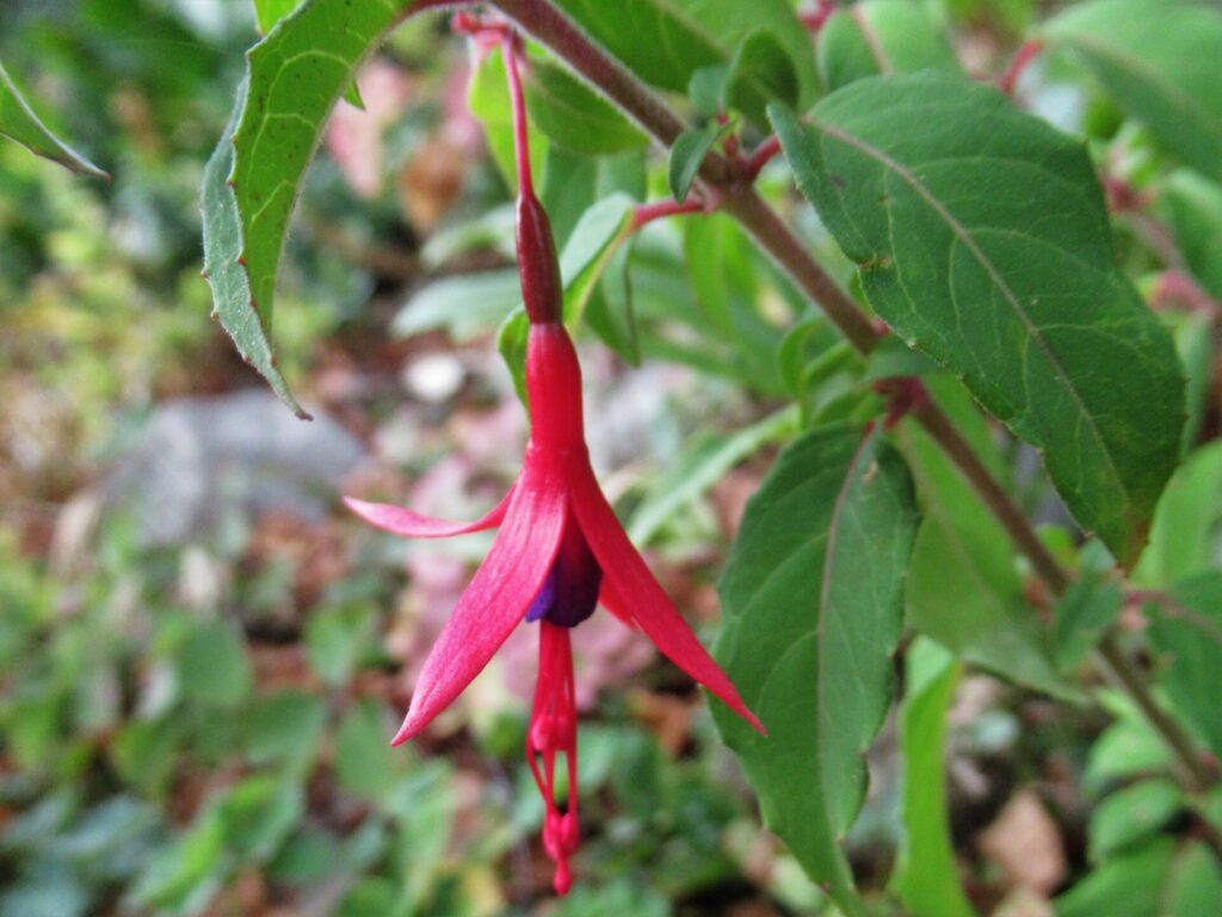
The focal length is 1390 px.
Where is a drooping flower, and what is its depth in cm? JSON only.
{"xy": [548, 542], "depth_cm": 12.5}
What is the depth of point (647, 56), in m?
0.154
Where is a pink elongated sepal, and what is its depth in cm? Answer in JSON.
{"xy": [492, 596], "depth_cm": 12.2}
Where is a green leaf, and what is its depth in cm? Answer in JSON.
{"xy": [1004, 277], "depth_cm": 12.7}
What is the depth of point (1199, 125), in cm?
19.6
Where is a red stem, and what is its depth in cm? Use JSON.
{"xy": [518, 115], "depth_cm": 13.5}
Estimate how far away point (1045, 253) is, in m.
0.128
